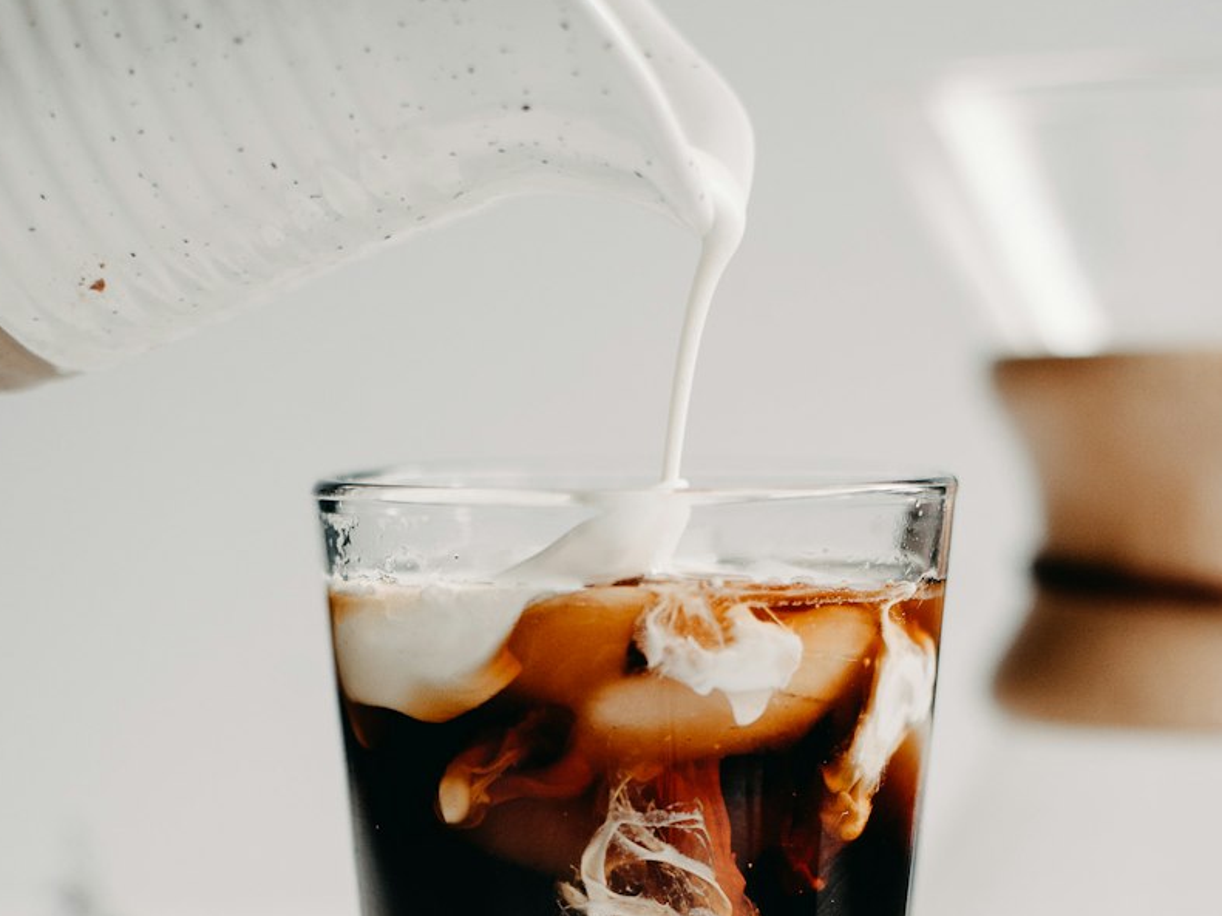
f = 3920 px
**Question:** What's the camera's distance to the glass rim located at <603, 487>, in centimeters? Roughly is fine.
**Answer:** 55 cm

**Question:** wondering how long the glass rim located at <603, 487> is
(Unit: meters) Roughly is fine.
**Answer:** 0.09 m

